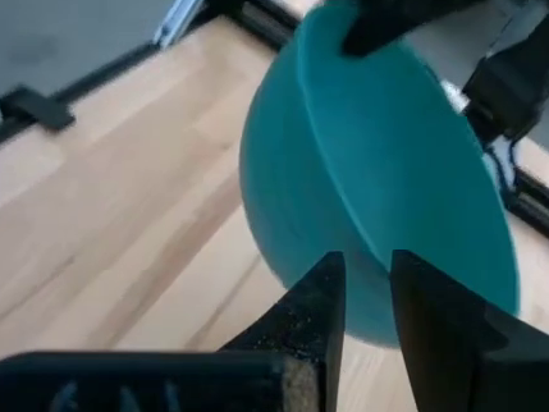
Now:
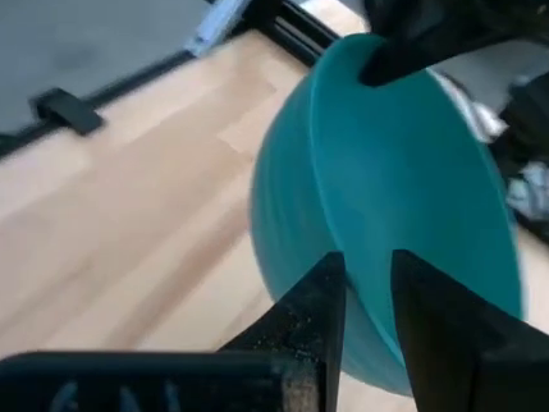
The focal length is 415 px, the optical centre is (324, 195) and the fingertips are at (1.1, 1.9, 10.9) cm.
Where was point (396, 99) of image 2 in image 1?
[377, 72]
